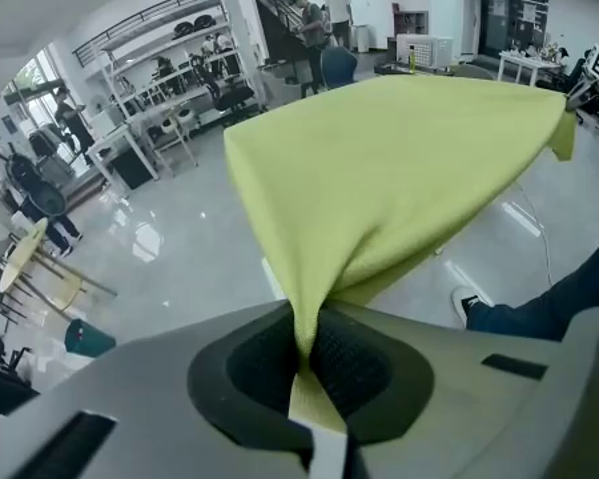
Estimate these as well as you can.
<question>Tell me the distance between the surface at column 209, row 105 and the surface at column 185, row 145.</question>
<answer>1.80 meters</answer>
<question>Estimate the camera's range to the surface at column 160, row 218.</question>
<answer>1.98 meters</answer>
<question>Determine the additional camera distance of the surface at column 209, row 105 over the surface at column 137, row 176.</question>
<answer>0.81 meters</answer>
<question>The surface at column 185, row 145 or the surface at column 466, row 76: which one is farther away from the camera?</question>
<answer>the surface at column 185, row 145</answer>
